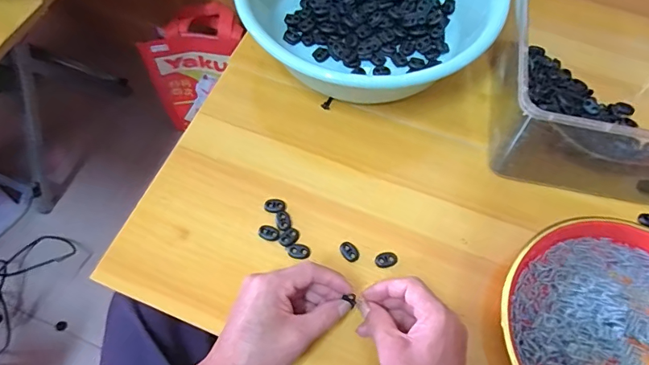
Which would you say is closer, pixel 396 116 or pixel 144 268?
pixel 144 268

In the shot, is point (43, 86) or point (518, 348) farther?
point (43, 86)

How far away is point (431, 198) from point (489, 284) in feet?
0.34

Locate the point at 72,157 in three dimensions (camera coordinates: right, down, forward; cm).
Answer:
(-61.9, -6.2, 110.7)

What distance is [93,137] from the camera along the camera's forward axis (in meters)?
1.10

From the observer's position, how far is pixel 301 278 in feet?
1.26

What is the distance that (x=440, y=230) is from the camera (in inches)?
18.32

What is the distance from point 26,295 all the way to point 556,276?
96.1 centimetres

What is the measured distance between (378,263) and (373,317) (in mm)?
73

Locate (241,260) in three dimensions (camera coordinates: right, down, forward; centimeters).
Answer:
(-8.4, 8.0, 46.0)

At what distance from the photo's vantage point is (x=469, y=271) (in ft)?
1.50

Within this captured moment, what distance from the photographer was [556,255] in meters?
0.45

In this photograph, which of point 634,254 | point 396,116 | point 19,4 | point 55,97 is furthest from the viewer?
point 55,97

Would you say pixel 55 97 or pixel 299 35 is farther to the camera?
pixel 55 97

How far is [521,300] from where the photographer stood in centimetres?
43.3

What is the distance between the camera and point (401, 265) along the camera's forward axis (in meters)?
0.45

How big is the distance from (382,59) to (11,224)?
89.3 centimetres

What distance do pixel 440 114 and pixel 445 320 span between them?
0.27m

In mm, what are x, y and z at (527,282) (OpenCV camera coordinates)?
(199, 98, 442)

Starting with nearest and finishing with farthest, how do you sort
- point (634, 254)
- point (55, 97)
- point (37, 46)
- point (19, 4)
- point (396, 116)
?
1. point (634, 254)
2. point (396, 116)
3. point (19, 4)
4. point (37, 46)
5. point (55, 97)

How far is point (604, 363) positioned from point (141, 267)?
17.58 inches

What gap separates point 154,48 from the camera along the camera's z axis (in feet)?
2.80

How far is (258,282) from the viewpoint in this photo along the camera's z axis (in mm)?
378
